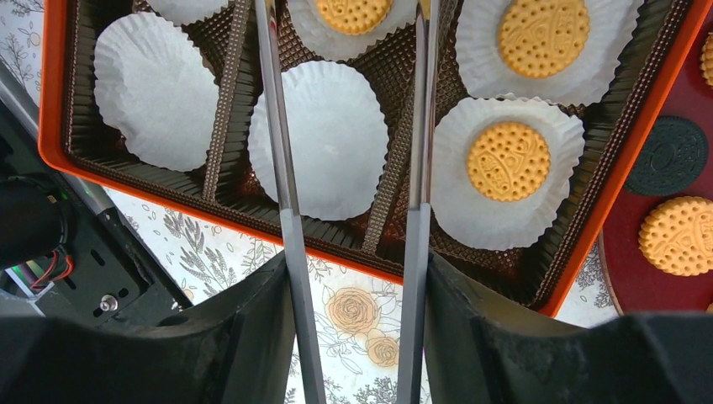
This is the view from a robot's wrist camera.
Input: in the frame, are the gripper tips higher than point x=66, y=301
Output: Yes.
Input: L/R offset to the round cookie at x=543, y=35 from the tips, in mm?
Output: Right by 103 mm.
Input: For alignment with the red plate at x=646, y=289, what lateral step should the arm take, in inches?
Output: Right by 7.4 in.
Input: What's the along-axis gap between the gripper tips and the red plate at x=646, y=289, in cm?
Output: 2.7 cm.
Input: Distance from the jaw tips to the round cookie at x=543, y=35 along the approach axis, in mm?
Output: 121 mm.
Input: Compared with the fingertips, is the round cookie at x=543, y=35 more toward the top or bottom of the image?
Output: Top.
